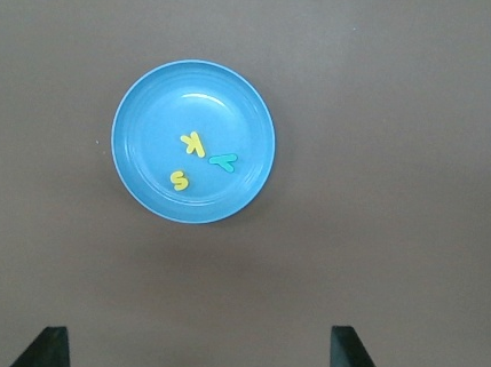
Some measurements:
the blue plate near x=193, y=142 depth along approach from the fingertips (centimeters): 39.2
alignment offset from the gripper axis to the blue plate near x=193, y=142 (centimeters): 3.4 left; 6.1 up
